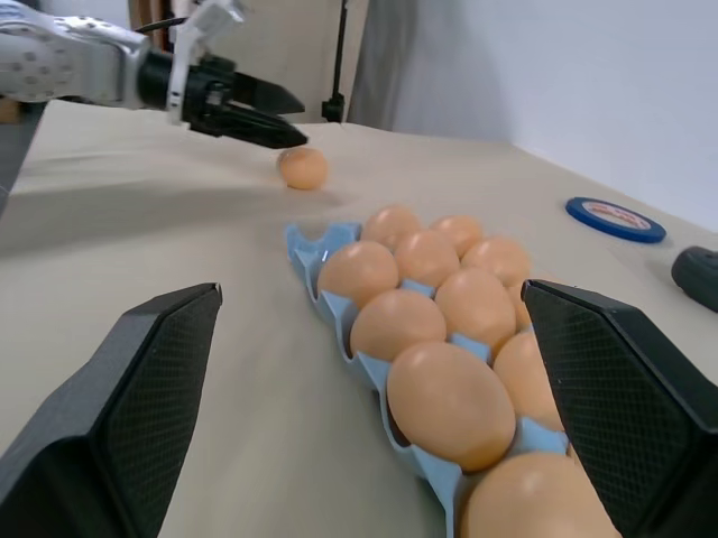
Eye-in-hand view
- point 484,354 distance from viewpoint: 0.20 m
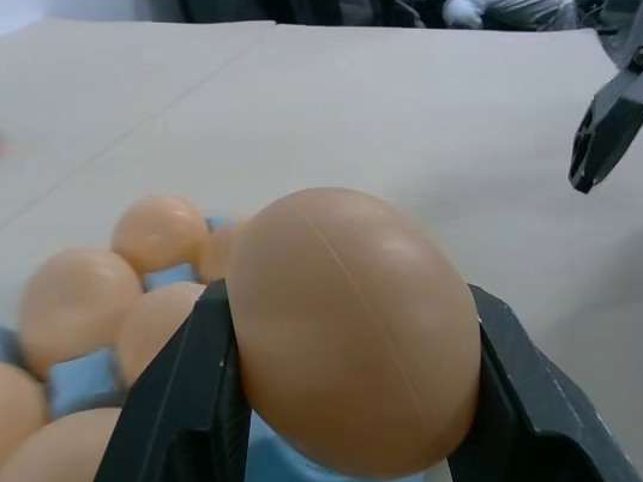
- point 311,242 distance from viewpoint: 0.07 m
